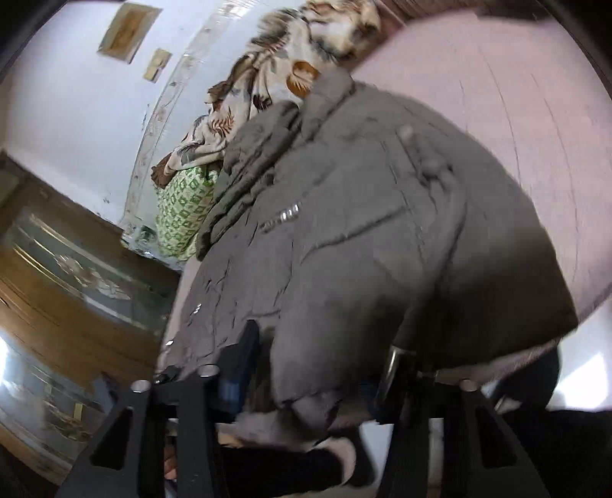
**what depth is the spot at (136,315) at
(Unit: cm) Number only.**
108.0

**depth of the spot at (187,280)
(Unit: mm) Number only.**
838

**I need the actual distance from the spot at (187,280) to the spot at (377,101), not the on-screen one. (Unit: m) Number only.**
0.867

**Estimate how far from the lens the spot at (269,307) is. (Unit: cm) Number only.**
16.2

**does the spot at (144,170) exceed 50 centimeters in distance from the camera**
yes

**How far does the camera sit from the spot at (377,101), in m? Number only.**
0.176

